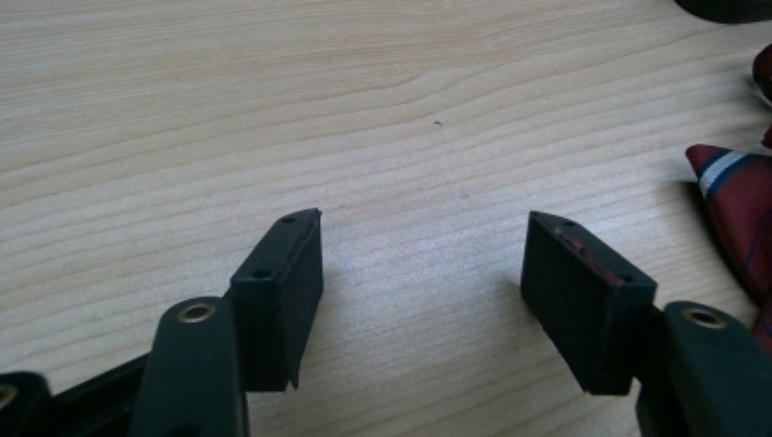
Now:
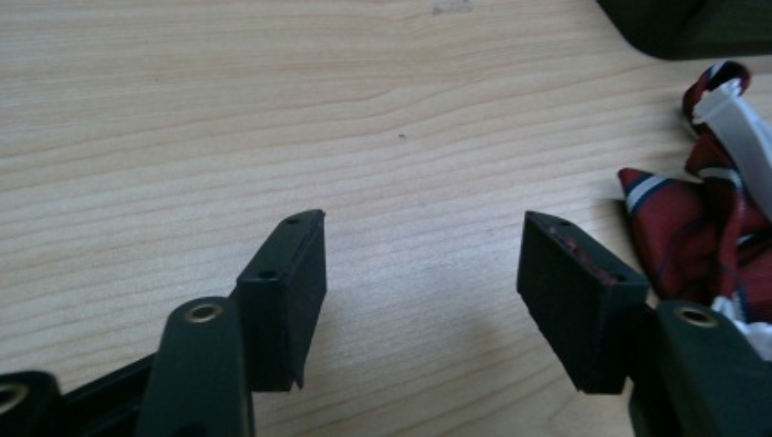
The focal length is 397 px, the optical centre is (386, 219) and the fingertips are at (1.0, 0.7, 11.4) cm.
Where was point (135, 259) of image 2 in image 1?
[161, 266]
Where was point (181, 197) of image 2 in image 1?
[207, 198]
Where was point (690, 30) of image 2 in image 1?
out of view
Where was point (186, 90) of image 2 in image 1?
[207, 86]
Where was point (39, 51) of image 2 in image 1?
[59, 56]
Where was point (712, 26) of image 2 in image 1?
out of view
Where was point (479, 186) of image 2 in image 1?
[527, 173]
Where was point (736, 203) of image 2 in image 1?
out of view
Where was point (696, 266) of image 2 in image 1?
out of view
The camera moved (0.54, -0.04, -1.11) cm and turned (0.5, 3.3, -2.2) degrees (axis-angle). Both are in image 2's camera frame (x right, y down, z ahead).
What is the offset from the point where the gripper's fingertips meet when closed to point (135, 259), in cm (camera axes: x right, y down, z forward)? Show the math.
Same point in image 1: (161, 266)
Lens distortion: small
With the camera's turn undone = (161, 266) rotated by (-0.5, -3.3, 2.2) degrees = (128, 262)
Parallax in x = 128 − 135 = -7 px, too small to triangulate
Depth ≈ 11.9 cm
Right of the camera = (x − centre x) × depth / focal length = (135 − 386) × 11.9 / 397 = -7.5 cm
Down from the camera = (y − centre y) × depth / focal length = (259 − 219) × 11.9 / 397 = 1.2 cm
Offset = (right, down, depth) − fingertips = (-7.5, 1.2, 11.9) − (1.0, 0.7, 11.4) = (-8.5, 0.5, 0.5) cm
Between the fingers? no
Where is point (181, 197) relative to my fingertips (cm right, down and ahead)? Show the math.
Same point in image 1: (207, 198)
Lens distortion: small
With the camera's turn undone = (207, 198) rotated by (-0.5, -3.3, 2.2) degrees = (180, 193)
Parallax in y = 193 − 197 = -4 px, too small to triangulate
Depth ≈ 13.1 cm
Right of the camera = (x − centre x) × depth / focal length = (181 − 386) × 13.1 / 397 = -6.8 cm
Down from the camera = (y − centre y) × depth / focal length = (197 − 219) × 13.1 / 397 = -0.7 cm
Offset = (right, down, depth) − fingertips = (-6.8, -0.7, 13.1) − (1.0, 0.7, 11.4) = (-7.8, -1.4, 1.7) cm
Between the fingers? no
